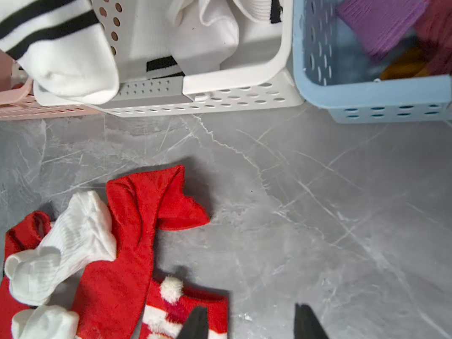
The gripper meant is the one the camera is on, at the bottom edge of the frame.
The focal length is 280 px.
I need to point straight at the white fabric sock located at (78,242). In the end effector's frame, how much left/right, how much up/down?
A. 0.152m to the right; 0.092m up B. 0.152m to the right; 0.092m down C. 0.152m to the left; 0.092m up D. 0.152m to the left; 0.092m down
D. 0.152m to the left; 0.092m down
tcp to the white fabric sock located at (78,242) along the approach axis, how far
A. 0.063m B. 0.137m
B. 0.137m
